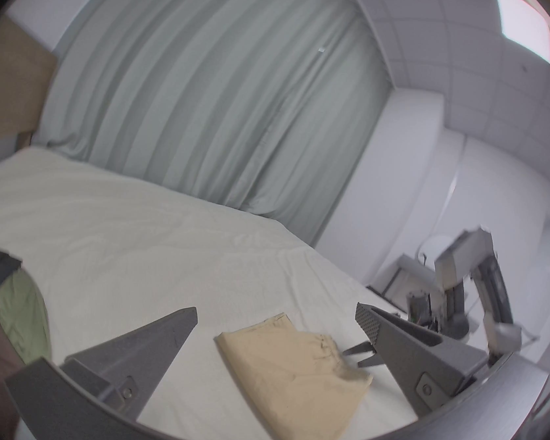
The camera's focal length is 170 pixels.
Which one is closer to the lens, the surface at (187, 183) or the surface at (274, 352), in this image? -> The surface at (274, 352)
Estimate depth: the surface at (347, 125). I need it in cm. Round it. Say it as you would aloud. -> One hundred sixty-four centimetres
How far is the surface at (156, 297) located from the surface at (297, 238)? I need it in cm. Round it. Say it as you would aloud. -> One hundred twenty-four centimetres
